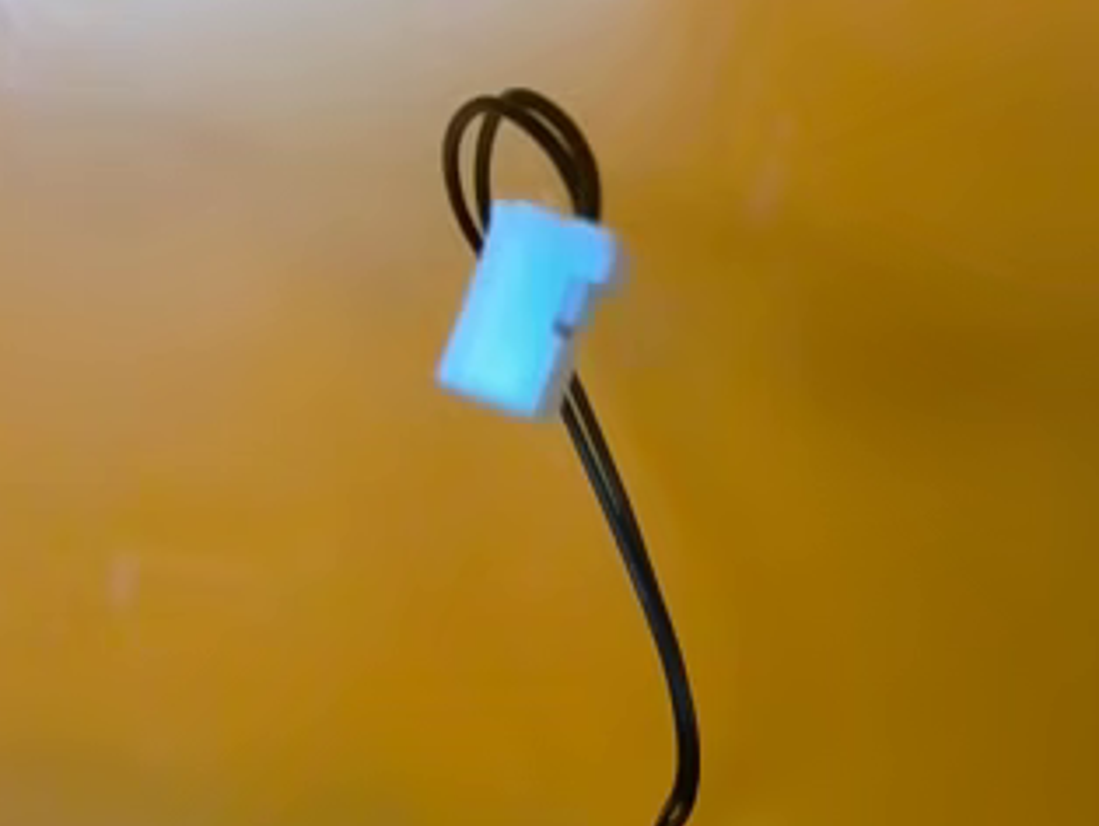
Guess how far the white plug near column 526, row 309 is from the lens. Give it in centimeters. 9.5 cm
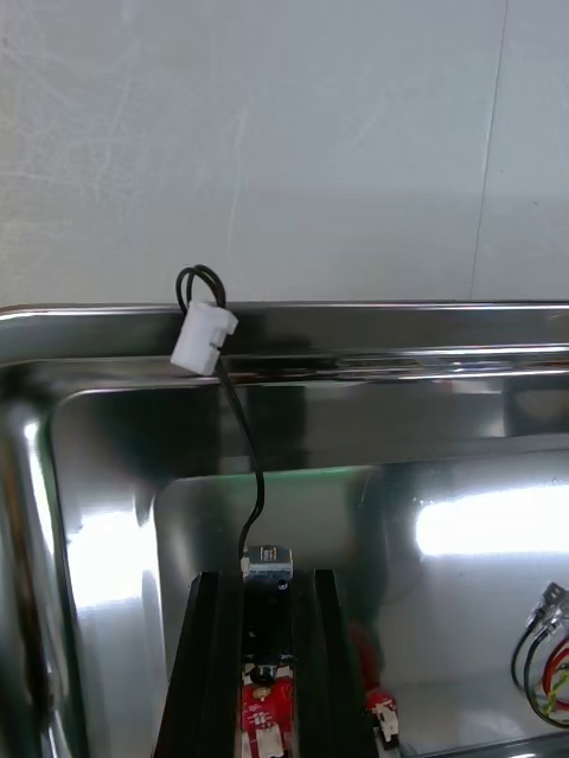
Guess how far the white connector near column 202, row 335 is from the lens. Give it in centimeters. 9.9 cm
